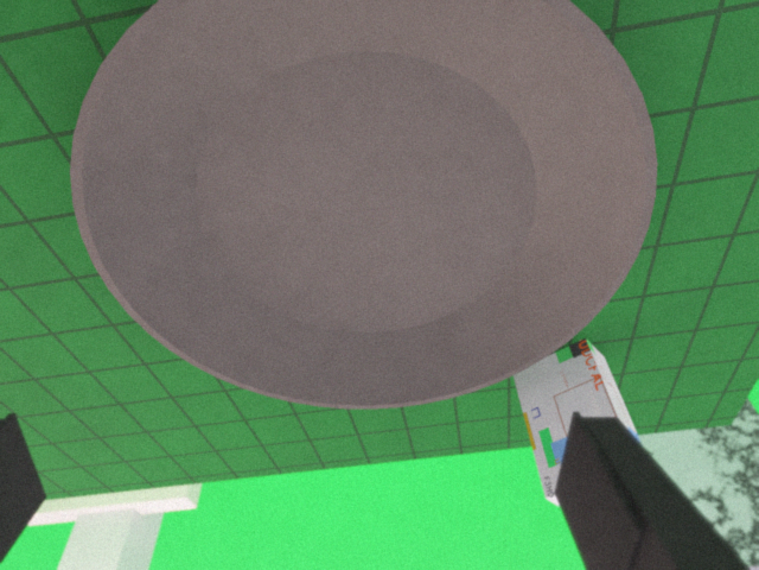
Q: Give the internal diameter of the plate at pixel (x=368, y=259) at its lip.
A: 7.5 inches.
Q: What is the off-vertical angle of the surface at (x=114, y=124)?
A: 53°.
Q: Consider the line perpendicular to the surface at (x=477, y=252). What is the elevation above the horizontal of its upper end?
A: 90°.
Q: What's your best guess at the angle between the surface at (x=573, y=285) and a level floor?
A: 35°.
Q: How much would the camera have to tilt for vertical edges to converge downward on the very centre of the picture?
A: 44°.
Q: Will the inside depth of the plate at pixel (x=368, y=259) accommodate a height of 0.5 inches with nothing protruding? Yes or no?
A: Yes.
